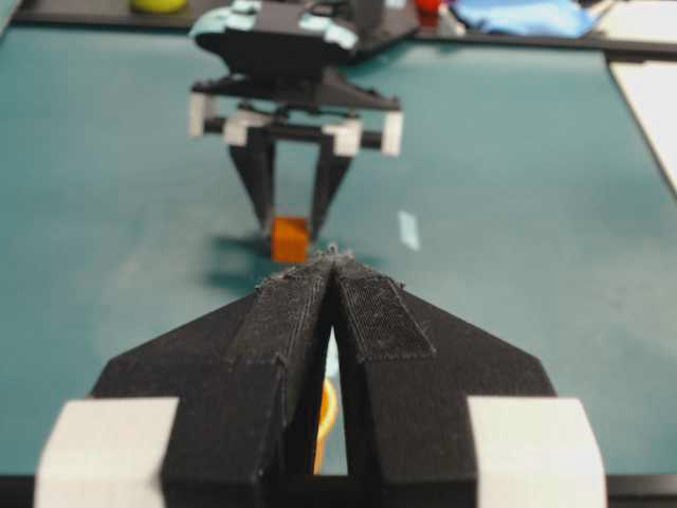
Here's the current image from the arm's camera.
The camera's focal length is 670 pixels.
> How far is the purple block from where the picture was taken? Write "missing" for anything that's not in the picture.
missing
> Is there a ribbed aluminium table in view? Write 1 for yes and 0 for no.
0
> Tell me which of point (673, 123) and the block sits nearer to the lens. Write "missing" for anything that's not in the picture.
The block.
